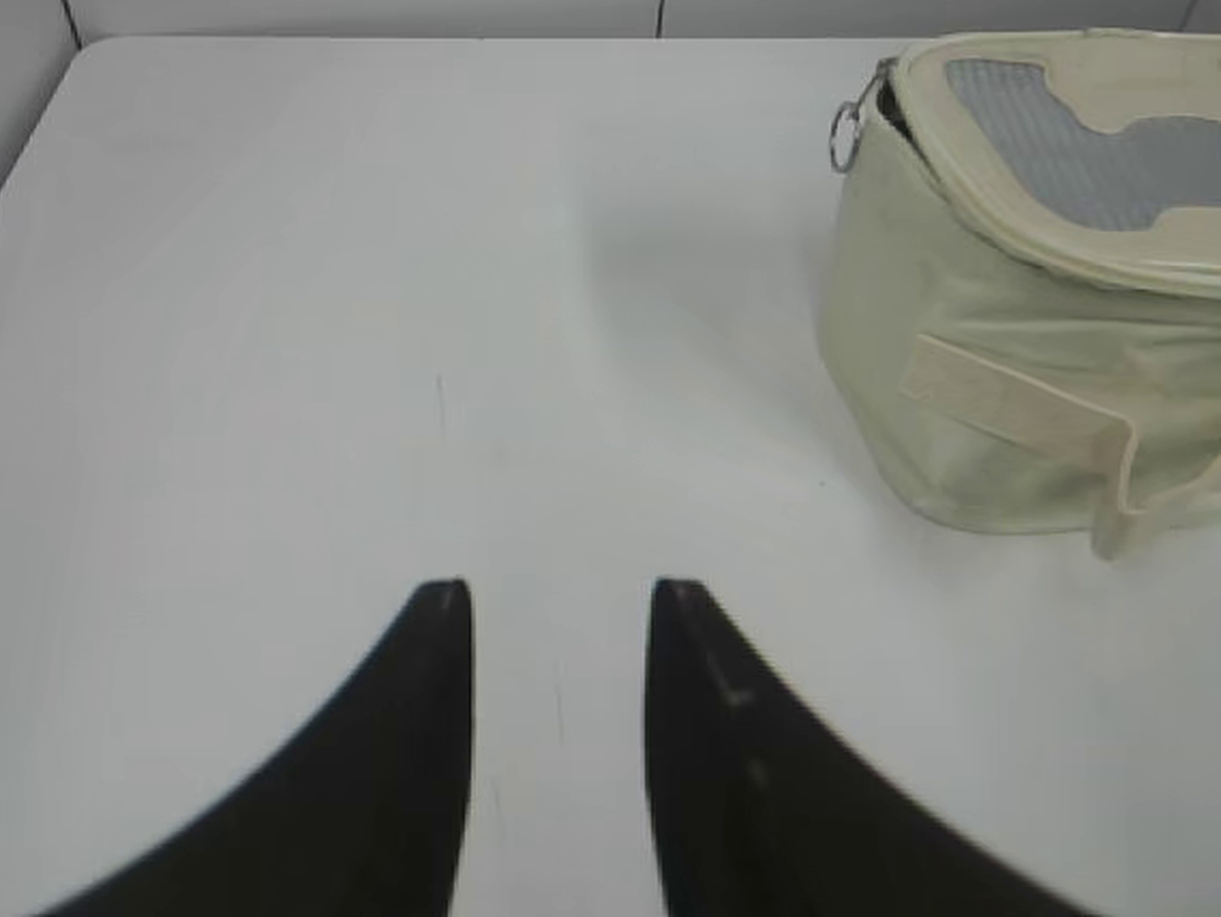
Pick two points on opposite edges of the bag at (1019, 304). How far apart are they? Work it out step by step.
True size ≈ 18.1 cm
Edge pixels: (1019, 33), (1019, 534)
Apparent size = 534 - 33 = 501 px
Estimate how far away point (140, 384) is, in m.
0.456
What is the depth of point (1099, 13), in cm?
73.8
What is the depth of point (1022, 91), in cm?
34.0
